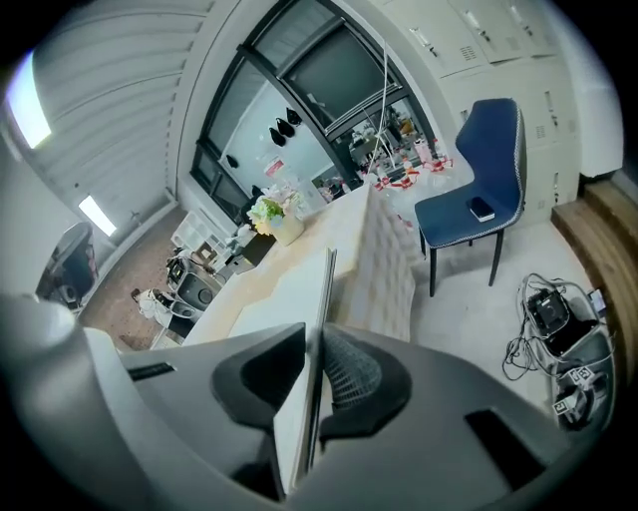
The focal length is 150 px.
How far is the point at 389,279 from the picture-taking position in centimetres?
32.3

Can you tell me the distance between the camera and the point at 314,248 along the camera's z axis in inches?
13.61

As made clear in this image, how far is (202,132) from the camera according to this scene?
174.7cm

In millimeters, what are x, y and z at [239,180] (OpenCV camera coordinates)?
(-1330, -1216, 2280)

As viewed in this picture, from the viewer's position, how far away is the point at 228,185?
97.21 inches

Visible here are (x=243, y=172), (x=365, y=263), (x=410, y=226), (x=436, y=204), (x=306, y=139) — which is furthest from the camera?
(x=243, y=172)

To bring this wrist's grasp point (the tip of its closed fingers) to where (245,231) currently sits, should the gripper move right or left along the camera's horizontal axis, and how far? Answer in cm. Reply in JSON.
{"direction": "left", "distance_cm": 28.1}

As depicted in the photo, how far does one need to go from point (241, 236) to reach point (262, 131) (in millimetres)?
1811

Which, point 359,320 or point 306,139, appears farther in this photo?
point 306,139

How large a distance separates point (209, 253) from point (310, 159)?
3.092 meters

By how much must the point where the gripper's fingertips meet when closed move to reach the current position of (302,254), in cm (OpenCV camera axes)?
(-2.9, -4.6, 25.9)

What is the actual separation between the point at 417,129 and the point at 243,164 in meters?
2.368

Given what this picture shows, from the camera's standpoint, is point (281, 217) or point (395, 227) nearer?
point (281, 217)

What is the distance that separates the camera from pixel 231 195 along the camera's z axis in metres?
2.654

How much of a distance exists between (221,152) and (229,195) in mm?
857

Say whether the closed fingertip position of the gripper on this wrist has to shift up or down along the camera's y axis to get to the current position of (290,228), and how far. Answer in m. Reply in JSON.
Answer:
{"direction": "up", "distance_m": 0.126}

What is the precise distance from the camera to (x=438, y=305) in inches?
27.38

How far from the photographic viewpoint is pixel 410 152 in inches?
55.83

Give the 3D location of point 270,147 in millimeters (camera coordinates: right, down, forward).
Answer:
(-608, -1352, 1690)

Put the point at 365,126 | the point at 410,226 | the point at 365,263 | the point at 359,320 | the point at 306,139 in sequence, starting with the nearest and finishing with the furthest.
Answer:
the point at 359,320 < the point at 365,263 < the point at 410,226 < the point at 365,126 < the point at 306,139

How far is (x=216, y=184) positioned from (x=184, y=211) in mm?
1735

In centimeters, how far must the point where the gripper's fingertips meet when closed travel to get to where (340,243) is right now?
20.0

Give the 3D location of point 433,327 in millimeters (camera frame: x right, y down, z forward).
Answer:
(615, 408, 635)

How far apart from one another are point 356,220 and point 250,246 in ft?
1.368

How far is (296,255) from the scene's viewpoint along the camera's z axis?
0.386 m

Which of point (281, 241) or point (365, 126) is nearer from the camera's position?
point (281, 241)

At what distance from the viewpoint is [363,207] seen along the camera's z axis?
0.340 metres
